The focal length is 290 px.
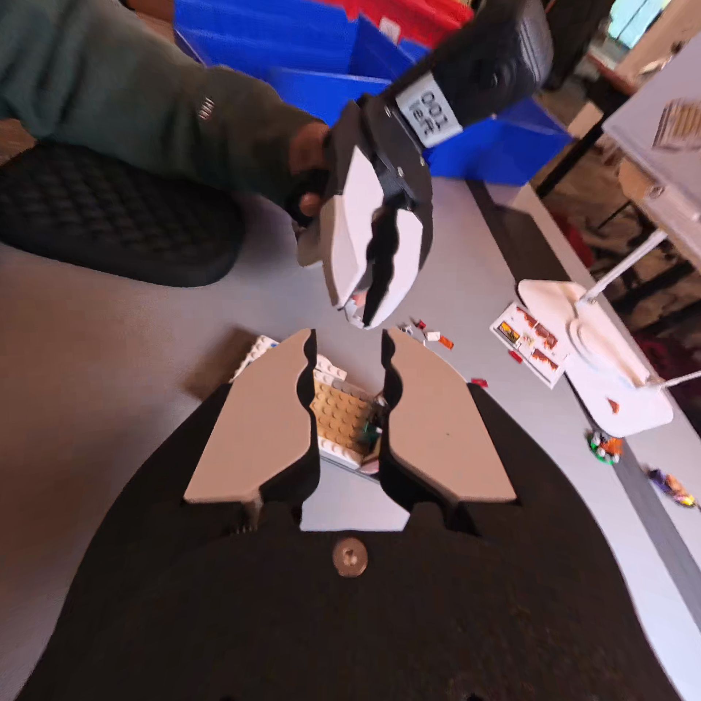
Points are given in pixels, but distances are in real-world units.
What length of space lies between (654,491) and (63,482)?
1.679ft

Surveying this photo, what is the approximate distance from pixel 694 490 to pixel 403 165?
0.475 metres

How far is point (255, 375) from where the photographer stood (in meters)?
0.097

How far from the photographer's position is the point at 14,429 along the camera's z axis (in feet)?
0.559

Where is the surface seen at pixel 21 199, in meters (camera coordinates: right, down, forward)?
(-0.245, -0.112, 0.219)

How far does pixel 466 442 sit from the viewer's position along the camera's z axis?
7.5 centimetres

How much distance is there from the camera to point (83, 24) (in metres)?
0.214

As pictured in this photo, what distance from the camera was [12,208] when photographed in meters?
0.214

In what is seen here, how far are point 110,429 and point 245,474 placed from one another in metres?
0.175

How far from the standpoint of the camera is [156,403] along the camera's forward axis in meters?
0.201

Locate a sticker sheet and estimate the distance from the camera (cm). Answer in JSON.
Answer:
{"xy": [529, 347], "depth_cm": 36.2}

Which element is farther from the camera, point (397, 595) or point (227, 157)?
point (227, 157)

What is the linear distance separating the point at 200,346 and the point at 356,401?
129 mm

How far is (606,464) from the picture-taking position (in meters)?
0.309

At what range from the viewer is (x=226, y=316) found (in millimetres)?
250

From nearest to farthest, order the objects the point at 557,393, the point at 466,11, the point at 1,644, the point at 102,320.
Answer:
the point at 1,644
the point at 102,320
the point at 557,393
the point at 466,11

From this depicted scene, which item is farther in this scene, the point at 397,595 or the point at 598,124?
the point at 598,124

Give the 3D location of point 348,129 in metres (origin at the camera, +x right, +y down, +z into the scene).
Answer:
(-0.001, -0.122, 0.163)
